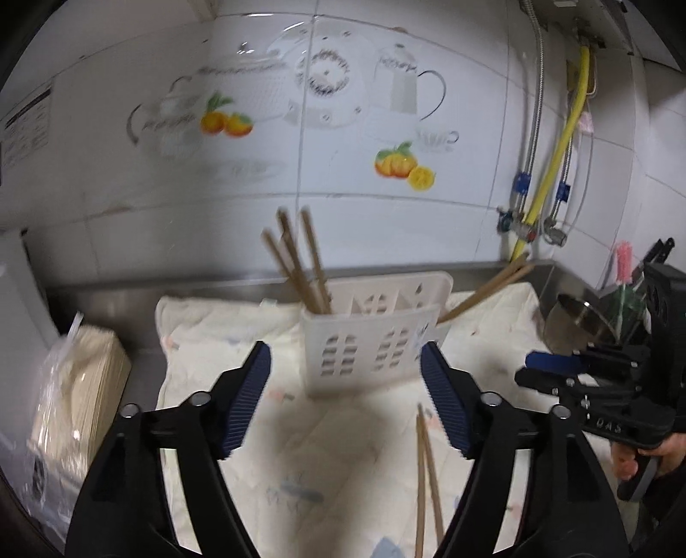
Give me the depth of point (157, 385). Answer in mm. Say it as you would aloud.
two hundred eighty-nine millimetres
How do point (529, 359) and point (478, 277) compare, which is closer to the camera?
point (529, 359)
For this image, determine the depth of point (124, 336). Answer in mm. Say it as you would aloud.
three hundred eleven millimetres
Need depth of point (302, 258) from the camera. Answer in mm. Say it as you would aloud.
three hundred seventy millimetres
